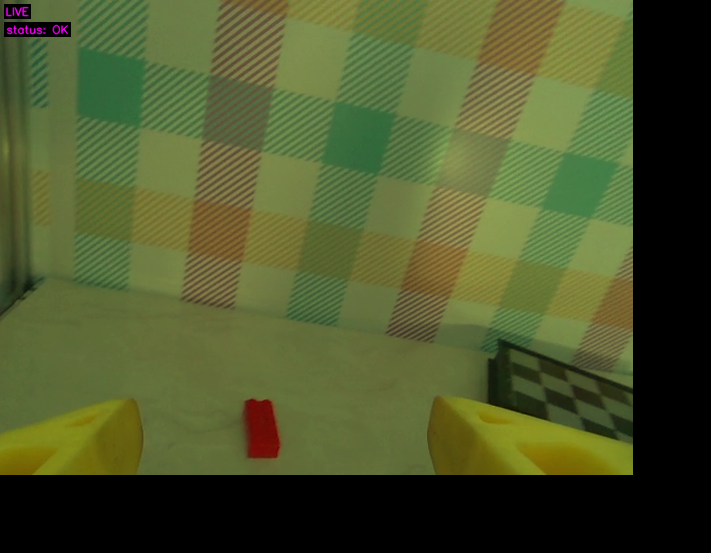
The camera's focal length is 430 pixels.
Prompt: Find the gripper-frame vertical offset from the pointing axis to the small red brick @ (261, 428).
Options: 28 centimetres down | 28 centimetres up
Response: 28 centimetres down

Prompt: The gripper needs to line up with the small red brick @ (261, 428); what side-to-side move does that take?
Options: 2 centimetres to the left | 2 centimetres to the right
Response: 2 centimetres to the left

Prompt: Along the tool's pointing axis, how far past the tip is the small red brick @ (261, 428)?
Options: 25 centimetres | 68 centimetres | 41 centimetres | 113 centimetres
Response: 25 centimetres

